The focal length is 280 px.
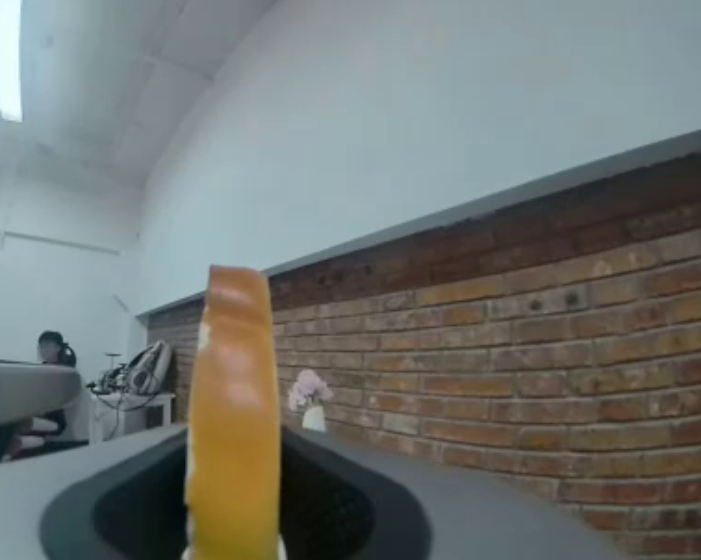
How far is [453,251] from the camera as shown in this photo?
0.789m

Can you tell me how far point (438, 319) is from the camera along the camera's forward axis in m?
0.780

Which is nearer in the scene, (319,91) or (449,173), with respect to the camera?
(449,173)

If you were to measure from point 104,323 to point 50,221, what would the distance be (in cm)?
117.8

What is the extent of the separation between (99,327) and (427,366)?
8.995 ft

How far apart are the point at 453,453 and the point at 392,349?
0.323 m

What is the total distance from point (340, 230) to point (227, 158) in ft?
3.030

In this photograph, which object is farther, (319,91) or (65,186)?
(65,186)

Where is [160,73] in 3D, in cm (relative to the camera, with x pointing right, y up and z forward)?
(-122.1, 154.9, 143.7)

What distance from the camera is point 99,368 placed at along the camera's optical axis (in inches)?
70.79

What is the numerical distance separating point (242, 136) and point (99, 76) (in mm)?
1434

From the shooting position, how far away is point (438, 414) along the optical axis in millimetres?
725

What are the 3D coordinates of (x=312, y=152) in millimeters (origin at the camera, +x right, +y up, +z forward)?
(-113, 446, 945)

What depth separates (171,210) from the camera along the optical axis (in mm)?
1768

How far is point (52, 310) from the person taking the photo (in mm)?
1538

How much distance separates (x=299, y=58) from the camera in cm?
105.4

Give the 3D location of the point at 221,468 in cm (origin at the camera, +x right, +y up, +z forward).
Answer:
(-3.5, -5.7, 6.8)

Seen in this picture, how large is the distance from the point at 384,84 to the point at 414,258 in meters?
0.527

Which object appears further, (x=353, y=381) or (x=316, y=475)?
(x=353, y=381)

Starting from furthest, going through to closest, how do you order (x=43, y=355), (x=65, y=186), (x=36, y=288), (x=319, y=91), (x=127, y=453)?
1. (x=65, y=186)
2. (x=36, y=288)
3. (x=43, y=355)
4. (x=319, y=91)
5. (x=127, y=453)

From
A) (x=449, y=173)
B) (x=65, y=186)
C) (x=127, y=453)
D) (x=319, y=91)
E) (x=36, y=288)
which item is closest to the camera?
(x=127, y=453)

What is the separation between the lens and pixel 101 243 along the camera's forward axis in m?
2.011

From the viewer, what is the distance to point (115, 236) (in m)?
2.152
